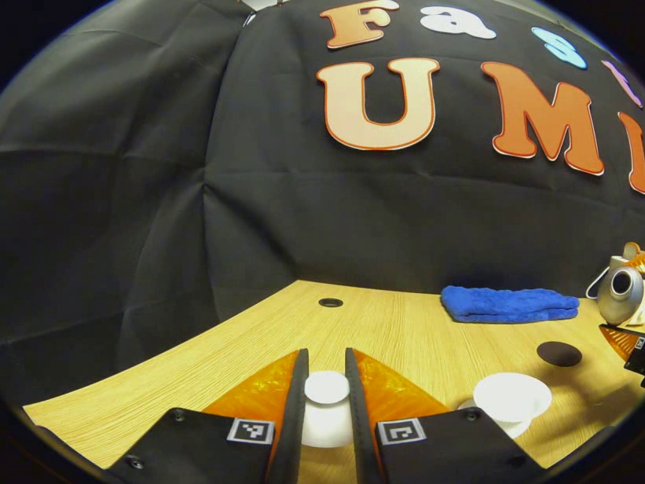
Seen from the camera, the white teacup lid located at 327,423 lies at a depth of 8 centimeters.
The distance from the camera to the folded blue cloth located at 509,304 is 43 centimeters.
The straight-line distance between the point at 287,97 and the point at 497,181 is 61 centimeters.
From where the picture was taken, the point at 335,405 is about 9 centimeters away.
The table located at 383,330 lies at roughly 42 centimeters from the camera.
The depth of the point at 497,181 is 47 centimeters.
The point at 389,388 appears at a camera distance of 10 centimeters.
